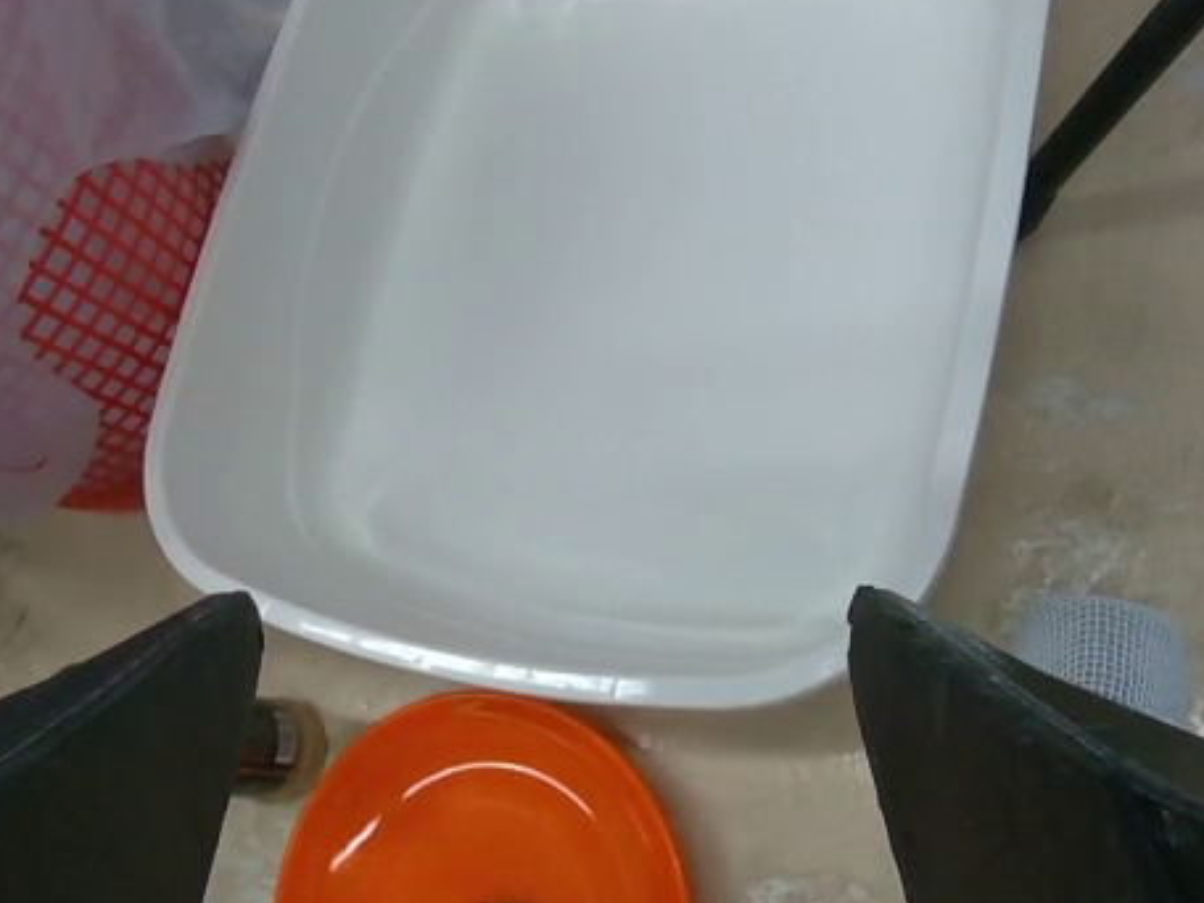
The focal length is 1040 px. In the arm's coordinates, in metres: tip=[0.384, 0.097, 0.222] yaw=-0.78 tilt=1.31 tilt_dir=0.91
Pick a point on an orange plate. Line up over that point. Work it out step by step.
Orange plate: at (473, 801)
Where the gripper would land: (824, 782)
Gap right in the image: about -0.117 m
Gap up in the image: about -0.001 m
Image right, in the arm's axes = (cos(yaw), sin(yaw)) = (cos(-0.78), sin(-0.78)) = (0.711, -0.703)
Image up, in the arm's axes = (-sin(yaw), cos(yaw)) = (0.703, 0.711)
Move = gap right * image right + gap up * image up = -0.117 * (0.711, -0.703) + (-0.001) * (0.703, 0.711) = (-0.084, 0.082) m
Goal = tip + move = (0.384, 0.097) + (-0.084, 0.082) = (0.300, 0.179) m
Length of the move = sqrt((-0.084)^2 + 0.082^2) = 0.117 m
Lined up before moving (within 0.02 m)? 0.117 >= 0.02, so no
